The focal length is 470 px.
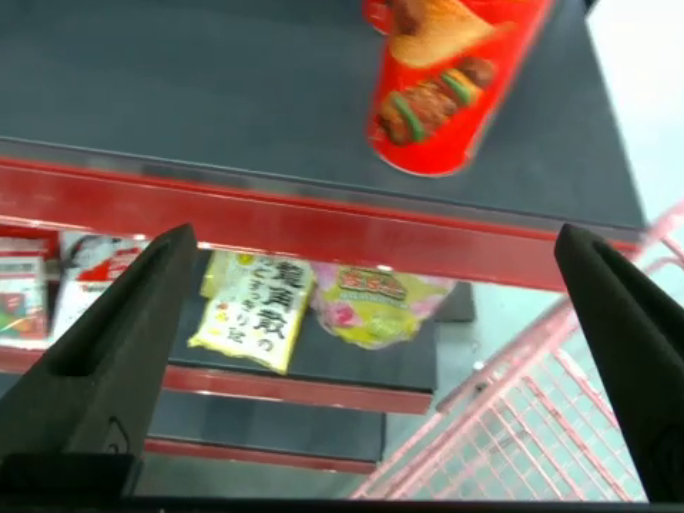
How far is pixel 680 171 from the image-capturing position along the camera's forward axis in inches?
68.74

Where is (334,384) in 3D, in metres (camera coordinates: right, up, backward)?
(-0.012, -0.170, -0.623)

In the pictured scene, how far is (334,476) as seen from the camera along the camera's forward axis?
102.5 centimetres

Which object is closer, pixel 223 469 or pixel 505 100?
pixel 505 100

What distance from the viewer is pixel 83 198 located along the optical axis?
249 mm

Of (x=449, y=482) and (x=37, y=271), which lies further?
(x=449, y=482)

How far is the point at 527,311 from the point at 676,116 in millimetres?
1198

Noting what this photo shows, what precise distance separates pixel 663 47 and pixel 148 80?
7.885ft

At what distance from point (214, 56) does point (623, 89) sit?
2.064 m

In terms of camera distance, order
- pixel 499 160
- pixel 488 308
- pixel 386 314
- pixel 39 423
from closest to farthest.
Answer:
pixel 39 423 → pixel 499 160 → pixel 386 314 → pixel 488 308

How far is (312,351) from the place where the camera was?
2.092 feet

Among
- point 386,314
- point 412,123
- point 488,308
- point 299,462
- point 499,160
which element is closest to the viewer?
point 412,123

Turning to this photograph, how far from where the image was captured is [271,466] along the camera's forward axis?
1019mm

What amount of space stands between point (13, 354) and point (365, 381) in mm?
460

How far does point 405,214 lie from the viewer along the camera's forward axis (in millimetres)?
257

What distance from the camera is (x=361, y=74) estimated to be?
304 millimetres

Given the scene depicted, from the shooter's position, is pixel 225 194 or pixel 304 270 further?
pixel 304 270

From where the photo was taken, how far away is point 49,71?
0.894 feet

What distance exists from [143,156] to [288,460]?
868mm

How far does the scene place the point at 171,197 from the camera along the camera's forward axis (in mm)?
249

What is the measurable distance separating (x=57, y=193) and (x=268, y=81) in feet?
0.447

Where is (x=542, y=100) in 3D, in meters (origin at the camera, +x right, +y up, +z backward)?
(0.132, 0.103, -0.311)

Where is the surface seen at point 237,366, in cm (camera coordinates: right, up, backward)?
(-13.9, -14.6, -61.4)
